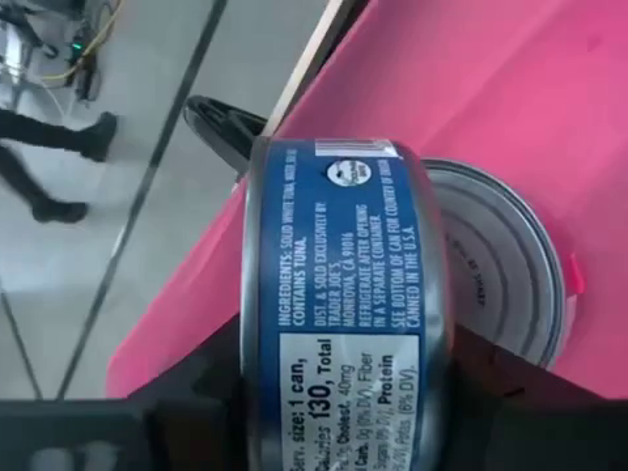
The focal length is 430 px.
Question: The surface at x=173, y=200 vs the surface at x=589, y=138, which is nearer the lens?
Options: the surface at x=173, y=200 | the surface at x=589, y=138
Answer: the surface at x=589, y=138

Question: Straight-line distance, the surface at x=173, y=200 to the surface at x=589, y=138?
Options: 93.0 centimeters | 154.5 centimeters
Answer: 154.5 centimeters

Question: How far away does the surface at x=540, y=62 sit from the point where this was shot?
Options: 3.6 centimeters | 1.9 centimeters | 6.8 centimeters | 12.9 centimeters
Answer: 12.9 centimeters

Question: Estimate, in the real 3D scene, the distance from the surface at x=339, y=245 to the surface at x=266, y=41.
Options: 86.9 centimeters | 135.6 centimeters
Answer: 135.6 centimeters

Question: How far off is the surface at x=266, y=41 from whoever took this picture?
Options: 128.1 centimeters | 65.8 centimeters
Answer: 128.1 centimeters

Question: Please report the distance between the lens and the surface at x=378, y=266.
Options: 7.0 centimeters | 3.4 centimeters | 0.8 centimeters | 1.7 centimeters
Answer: 7.0 centimeters

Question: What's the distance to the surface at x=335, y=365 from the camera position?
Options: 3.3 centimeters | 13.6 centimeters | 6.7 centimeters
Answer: 6.7 centimeters

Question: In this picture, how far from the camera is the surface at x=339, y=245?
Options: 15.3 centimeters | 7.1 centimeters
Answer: 7.1 centimeters

